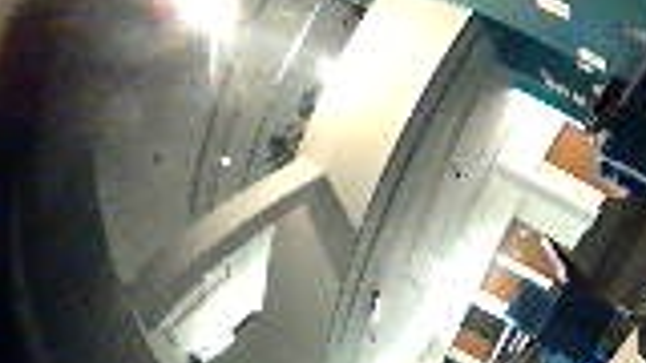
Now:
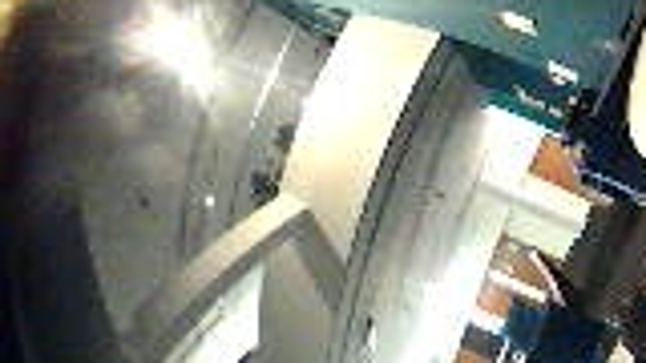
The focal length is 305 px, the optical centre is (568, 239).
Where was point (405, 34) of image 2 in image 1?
[436, 9]
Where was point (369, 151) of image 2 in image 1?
[391, 123]
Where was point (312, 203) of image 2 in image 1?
[329, 170]
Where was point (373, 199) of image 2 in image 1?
[390, 172]
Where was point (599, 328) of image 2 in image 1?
[607, 316]
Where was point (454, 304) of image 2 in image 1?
[459, 284]
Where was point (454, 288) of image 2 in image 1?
[460, 268]
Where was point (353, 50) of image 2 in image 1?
[383, 21]
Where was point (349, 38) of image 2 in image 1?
[379, 10]
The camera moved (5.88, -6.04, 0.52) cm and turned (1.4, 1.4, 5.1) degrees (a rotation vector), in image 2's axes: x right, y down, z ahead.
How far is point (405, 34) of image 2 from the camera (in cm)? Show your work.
Match in image 1: (436, 9)
Lens distortion: too large to triangulate
Depth by eye ≈ 294.8 cm
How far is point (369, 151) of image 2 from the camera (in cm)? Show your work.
Match in image 1: (391, 123)
Lens distortion: too large to triangulate
Depth by eye ≈ 298.5 cm
